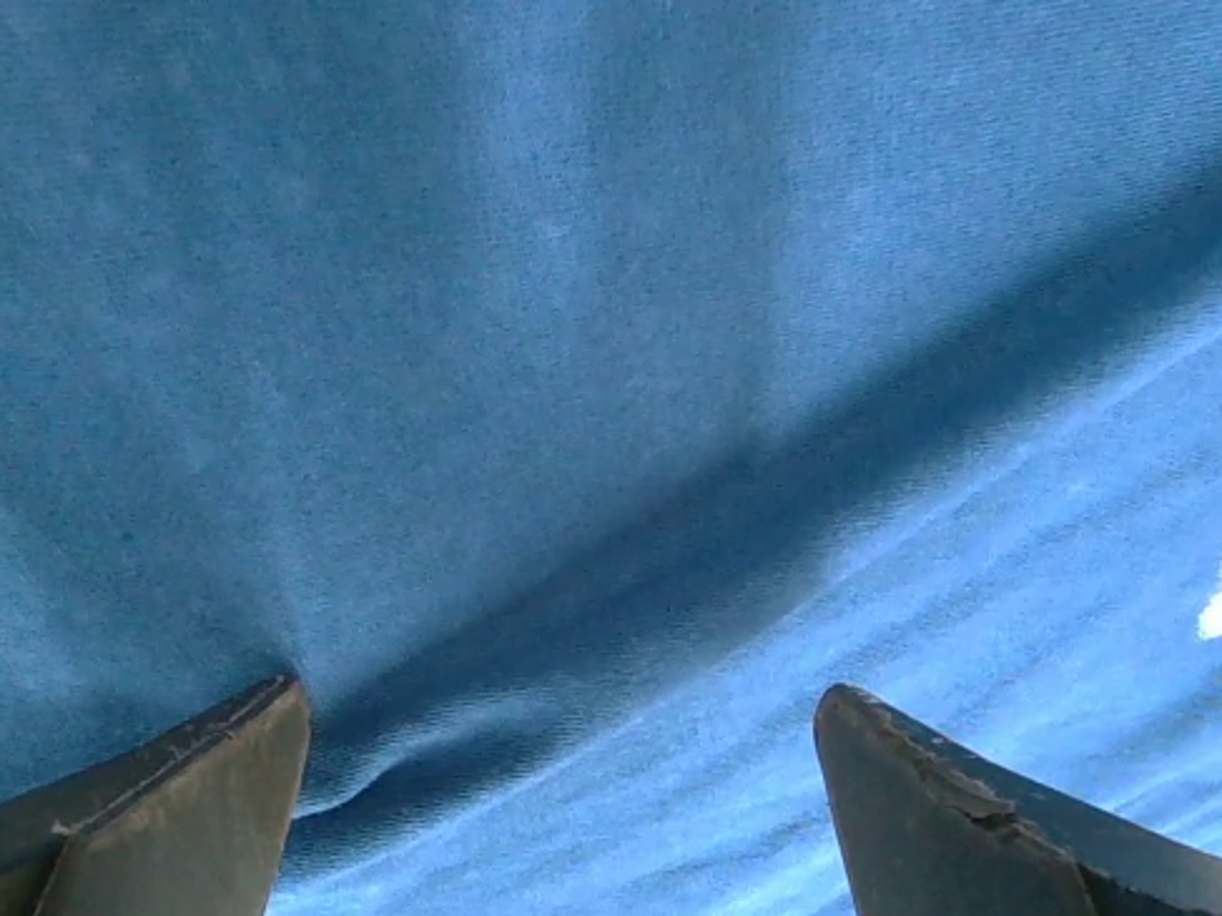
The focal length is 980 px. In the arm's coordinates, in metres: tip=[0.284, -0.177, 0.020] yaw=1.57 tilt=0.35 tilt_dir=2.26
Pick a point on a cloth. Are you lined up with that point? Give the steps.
Cloth: at (580, 365)
Going straight down, the gripper lands at: (545, 686)
Error right in the picture ≈ 0.006 m
Error up in the picture ≈ 0.052 m
Picture right, in the arm's axes = (cos(yaw), sin(yaw)) = (cos(1.57), sin(1.57)) = (0.001, 1.000)
Picture up, in the arm's axes = (-sin(yaw), cos(yaw)) = (-1.000, 0.001)
Move = error right * picture right + error up * picture up = 0.006 * (0.001, 1.000) + 0.052 * (-1.000, 0.001) = (-0.052, 0.006) m
Goal = tip + move = (0.284, -0.177) + (-0.052, 0.006) = (0.232, -0.171) m
Length of the move = sqrt((-0.052)^2 + 0.006^2) = 0.052 m
Lined up (within 0.02 m)? 0.052 >= 0.02, so no
